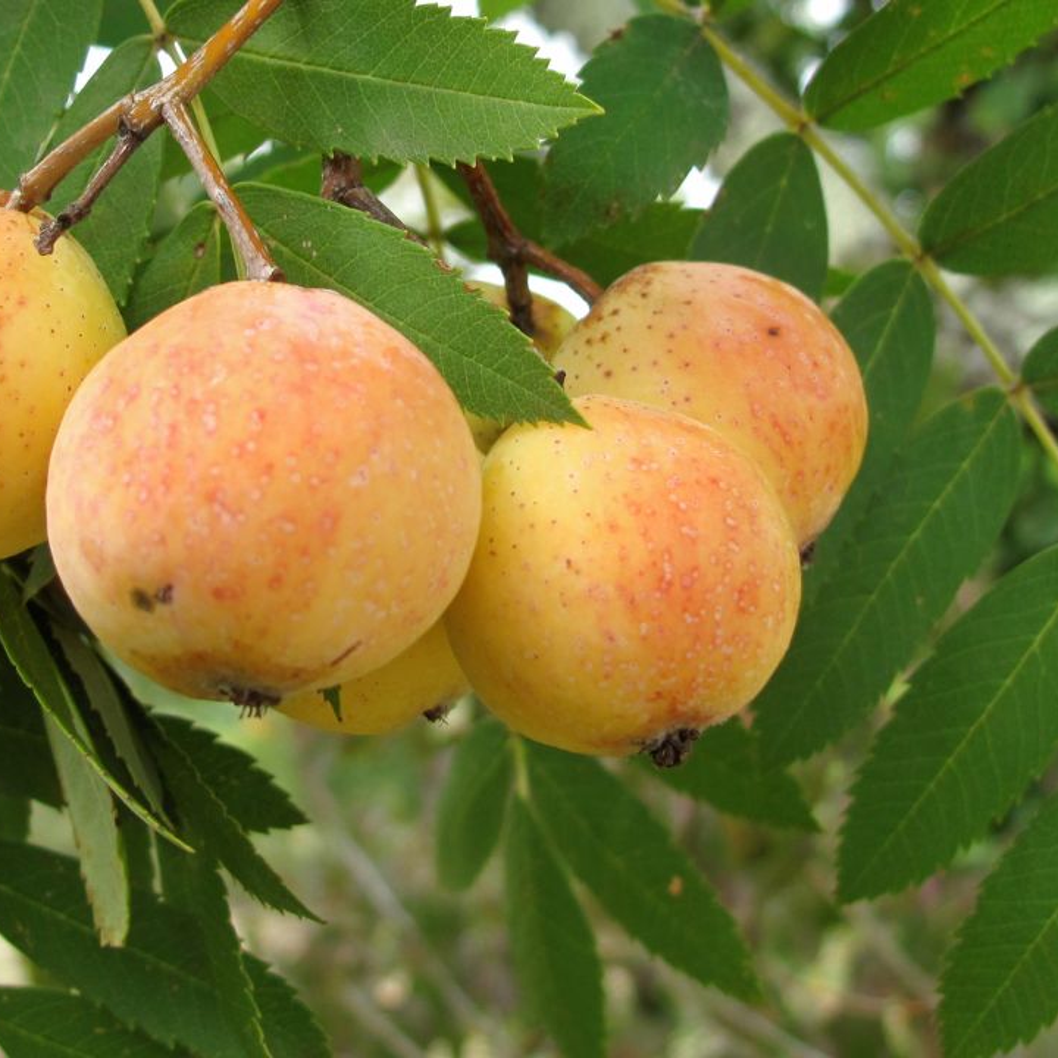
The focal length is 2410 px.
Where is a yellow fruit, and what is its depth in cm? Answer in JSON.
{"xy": [262, 494], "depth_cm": 14.3}
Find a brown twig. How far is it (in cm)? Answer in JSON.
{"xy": [222, 196], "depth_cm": 16.0}
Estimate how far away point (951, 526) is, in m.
0.211
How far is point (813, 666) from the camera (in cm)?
20.3
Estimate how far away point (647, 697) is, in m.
0.159
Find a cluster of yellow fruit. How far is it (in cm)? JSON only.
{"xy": [337, 479], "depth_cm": 14.5}
